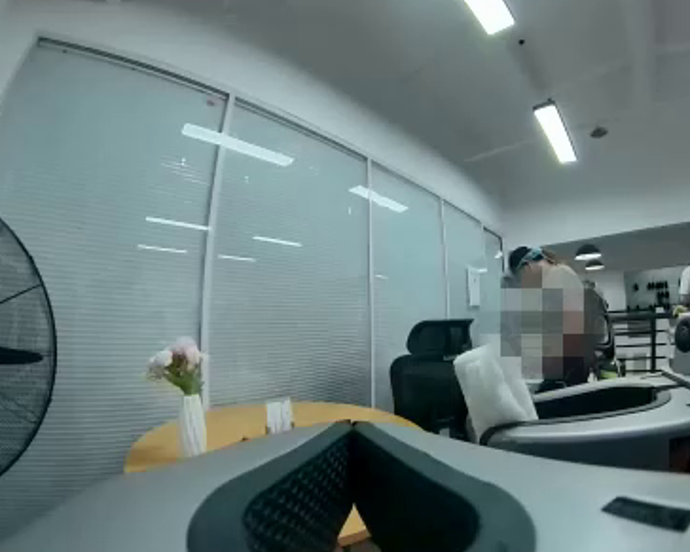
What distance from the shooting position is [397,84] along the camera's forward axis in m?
2.646

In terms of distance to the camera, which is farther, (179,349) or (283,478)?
(179,349)

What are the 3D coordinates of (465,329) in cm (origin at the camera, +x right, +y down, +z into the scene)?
(54.4, 24.2, 122.2)

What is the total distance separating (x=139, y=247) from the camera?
111.3cm

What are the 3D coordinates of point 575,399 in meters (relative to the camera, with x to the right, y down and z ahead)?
(0.137, 0.075, 0.134)

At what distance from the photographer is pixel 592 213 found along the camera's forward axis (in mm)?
3432

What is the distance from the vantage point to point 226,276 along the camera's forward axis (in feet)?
4.494

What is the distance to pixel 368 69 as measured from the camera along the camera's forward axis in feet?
7.924

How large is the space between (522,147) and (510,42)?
1.585 m

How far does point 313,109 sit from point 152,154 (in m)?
1.176

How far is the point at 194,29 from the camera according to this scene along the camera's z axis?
4.307ft

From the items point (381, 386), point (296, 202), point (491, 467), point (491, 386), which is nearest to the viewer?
point (491, 467)

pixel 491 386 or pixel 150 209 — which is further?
pixel 150 209

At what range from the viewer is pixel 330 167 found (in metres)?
1.940

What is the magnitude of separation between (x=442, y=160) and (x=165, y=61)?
2891 millimetres

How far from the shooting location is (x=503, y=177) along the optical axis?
396.7cm

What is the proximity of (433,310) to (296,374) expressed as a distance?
1.526m

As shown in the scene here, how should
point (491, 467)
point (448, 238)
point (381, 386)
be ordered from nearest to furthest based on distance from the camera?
1. point (491, 467)
2. point (381, 386)
3. point (448, 238)

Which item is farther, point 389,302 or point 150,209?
point 389,302

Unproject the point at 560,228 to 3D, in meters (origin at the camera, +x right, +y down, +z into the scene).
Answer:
(3.288, -0.732, 3.707)

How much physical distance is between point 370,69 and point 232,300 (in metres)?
2.509

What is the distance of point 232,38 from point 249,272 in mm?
1536

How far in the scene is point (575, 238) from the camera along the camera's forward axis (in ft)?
11.588
